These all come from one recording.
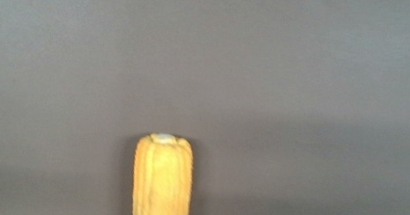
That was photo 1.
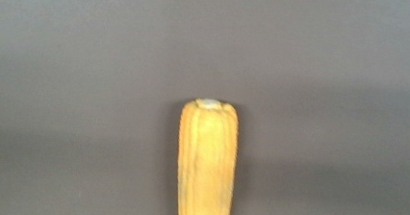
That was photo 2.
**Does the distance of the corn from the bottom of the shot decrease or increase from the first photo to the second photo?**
Increase.

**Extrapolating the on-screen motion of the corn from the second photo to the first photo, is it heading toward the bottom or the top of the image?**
The bottom.

